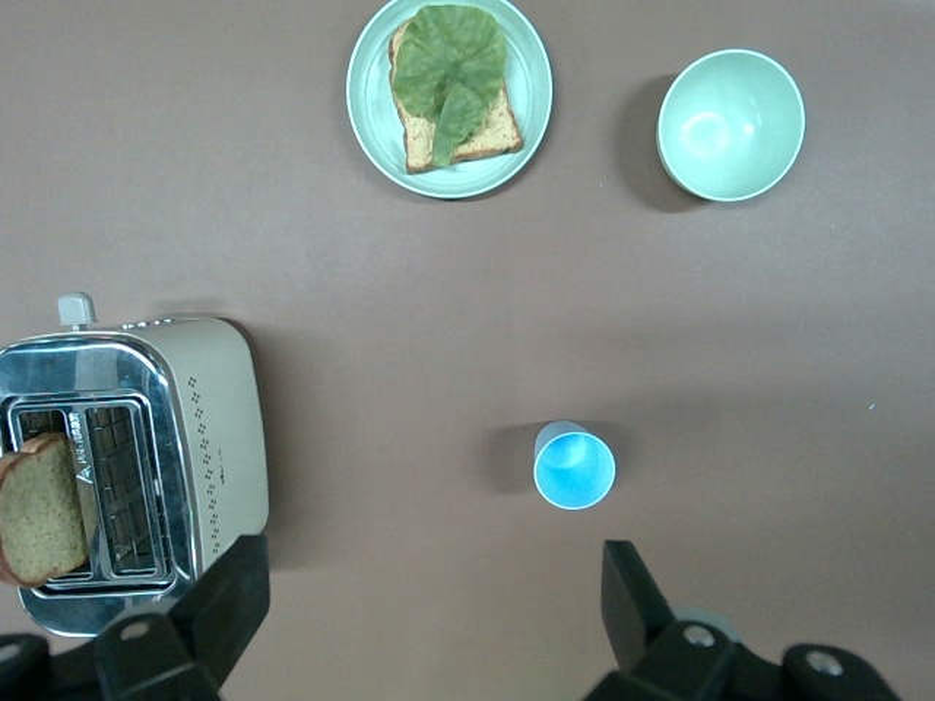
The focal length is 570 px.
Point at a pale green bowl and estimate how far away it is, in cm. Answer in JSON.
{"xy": [732, 116], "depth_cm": 55.3}
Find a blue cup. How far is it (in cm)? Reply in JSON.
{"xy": [573, 466], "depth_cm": 60.4}
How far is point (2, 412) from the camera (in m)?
0.425
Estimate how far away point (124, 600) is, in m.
0.454
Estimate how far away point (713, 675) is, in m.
0.095
